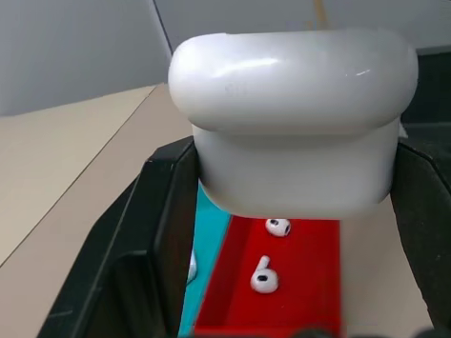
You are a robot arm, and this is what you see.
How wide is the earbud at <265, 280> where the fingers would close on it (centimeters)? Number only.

1.5

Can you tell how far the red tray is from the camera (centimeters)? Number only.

22.6

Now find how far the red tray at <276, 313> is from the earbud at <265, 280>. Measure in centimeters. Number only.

2.2

